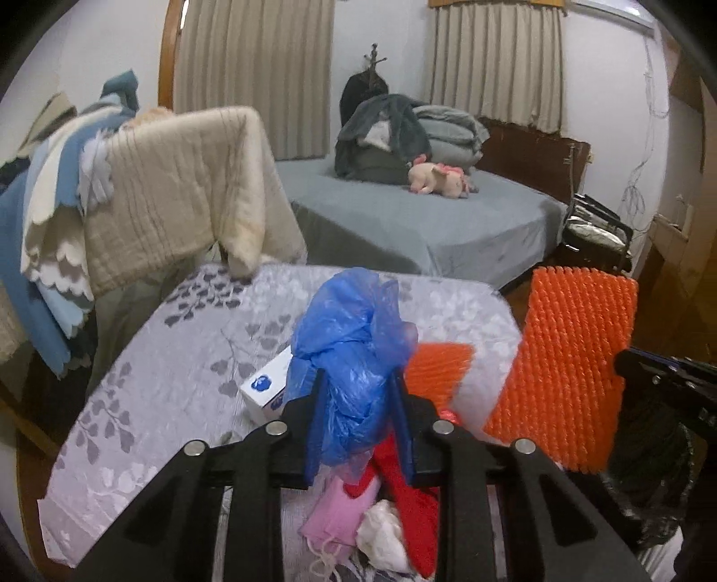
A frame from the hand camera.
Seen from the camera, the pink mask at (336, 514) lies at a depth of 16.2 cm.
From the viewpoint of this photo, the crumpled blue plastic bag at (353, 340) is 12.6 cm away.
A string stretched from the pink mask at (336, 514) to the crumpled blue plastic bag at (353, 340) would measure 14.7 cm.
Of the spot at pixel (179, 213) and the spot at pixel (161, 443), the one with the larger depth is the spot at pixel (179, 213).
Relative to the camera, the spot at pixel (395, 359) sits at a depth of 12.4 cm.
From the viewpoint, the spot at pixel (352, 97) is farther than the spot at pixel (241, 209) by approximately 178.1 cm.
Seen from the camera, the spot at pixel (303, 508) lies at a depth of 18.0 cm.
Relative to the camera, the spot at pixel (233, 242) sits at a depth of 41.6 cm.
